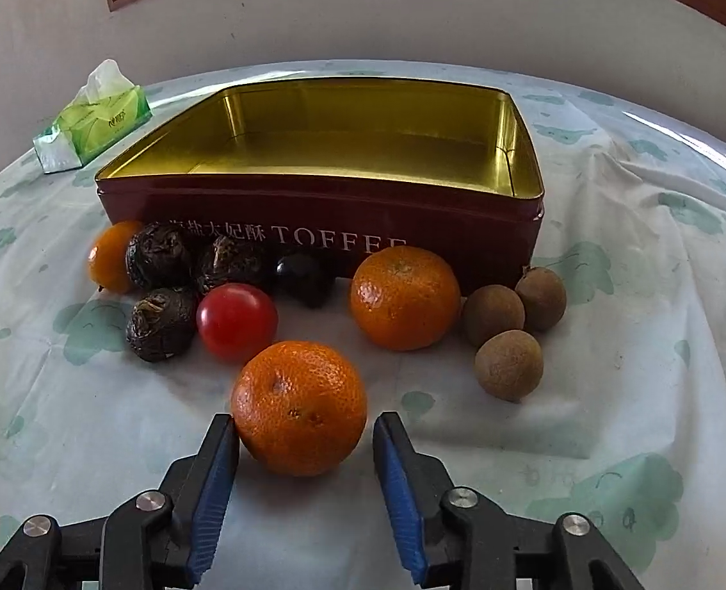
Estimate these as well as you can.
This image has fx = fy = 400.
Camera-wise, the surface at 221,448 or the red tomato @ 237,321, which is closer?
Of the red tomato @ 237,321 and the surface at 221,448, the one nearer the lens is the surface at 221,448.
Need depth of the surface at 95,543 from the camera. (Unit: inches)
The surface at 95,543 has a depth from the camera of 2.1 in.
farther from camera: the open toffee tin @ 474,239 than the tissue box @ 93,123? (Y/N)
N
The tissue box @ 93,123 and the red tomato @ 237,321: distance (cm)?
The estimated distance from the red tomato @ 237,321 to the tissue box @ 93,123 is 38.2 cm.
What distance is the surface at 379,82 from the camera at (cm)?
The camera is separated from the surface at 379,82 by 28.0 cm.
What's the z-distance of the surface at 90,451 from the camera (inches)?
From where the picture was taken, the surface at 90,451 is about 4.6 in away.
